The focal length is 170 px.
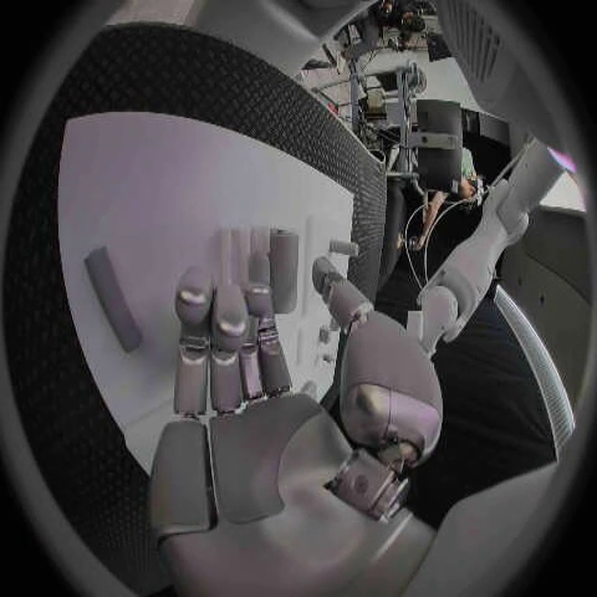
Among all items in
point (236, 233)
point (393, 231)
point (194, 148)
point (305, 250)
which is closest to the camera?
point (194, 148)

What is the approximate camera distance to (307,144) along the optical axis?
17.5 centimetres

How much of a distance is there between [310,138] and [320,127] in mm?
34

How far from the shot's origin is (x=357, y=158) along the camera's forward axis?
0.966 feet

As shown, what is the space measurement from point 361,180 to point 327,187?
169 mm

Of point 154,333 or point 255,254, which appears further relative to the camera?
point 255,254

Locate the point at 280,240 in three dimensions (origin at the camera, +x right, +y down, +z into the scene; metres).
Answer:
(-0.011, -0.038, 0.137)

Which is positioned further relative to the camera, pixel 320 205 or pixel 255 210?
pixel 320 205

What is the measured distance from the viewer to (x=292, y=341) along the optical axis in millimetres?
227

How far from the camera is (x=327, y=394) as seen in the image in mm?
433

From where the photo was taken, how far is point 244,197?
128mm

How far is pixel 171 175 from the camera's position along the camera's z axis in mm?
81

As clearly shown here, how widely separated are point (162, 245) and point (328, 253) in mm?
215

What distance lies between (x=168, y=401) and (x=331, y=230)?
0.263 meters

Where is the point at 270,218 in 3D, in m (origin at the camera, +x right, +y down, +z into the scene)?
(-0.023, -0.061, 0.154)

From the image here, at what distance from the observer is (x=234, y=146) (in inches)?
4.29

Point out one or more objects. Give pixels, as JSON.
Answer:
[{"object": "grey bar", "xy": [112, 300]}, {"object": "board", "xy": [138, 187]}]

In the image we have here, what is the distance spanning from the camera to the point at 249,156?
122mm
